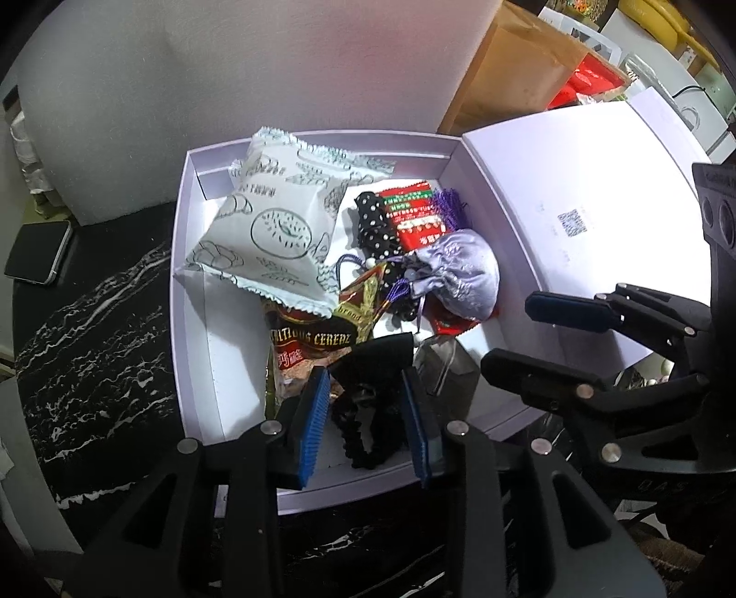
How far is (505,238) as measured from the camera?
18.8 centimetres

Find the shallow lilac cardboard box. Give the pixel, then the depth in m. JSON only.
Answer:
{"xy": [198, 322], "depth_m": 0.154}

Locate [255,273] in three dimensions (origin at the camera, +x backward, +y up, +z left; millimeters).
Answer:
(-109, 9, 44)

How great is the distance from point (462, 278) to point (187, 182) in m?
0.19

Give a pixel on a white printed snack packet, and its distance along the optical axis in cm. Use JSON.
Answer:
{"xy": [272, 229], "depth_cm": 10.6}

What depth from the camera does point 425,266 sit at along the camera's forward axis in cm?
16.3

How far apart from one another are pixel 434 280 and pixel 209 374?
0.496 ft

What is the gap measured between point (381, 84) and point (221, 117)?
107mm

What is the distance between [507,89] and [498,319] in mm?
195

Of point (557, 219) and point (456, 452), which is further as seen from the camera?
point (557, 219)

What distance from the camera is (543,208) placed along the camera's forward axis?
16.9 cm

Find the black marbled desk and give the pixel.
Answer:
(92,349)

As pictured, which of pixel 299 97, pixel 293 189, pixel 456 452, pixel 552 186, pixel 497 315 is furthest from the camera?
pixel 497 315

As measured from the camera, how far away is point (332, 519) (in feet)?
0.47

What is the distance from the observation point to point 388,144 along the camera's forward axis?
7.52 inches

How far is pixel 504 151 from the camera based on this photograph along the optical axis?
0.614 feet

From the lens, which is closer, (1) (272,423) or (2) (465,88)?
(1) (272,423)

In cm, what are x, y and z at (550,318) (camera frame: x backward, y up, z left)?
(-13.3, -1.2, -10.4)

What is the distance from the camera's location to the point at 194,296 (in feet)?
0.50

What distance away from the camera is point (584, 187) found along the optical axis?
157 mm
